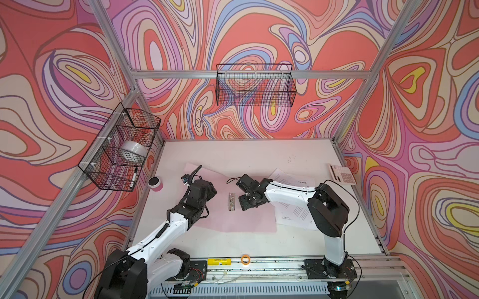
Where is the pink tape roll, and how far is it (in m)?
(154, 182), 0.957 m
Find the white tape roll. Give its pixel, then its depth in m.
(133, 147), 0.734 m
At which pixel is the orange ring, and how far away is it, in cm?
(247, 256), 77.5 cm
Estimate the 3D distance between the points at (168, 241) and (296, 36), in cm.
96.6
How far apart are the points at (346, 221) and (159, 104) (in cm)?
106.6
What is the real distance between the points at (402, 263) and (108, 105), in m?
1.408
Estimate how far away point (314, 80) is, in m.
0.981
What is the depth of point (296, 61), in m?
0.914
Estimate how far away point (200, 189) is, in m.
0.643
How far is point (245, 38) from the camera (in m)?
0.838
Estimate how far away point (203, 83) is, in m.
0.981
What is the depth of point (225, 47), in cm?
86.2
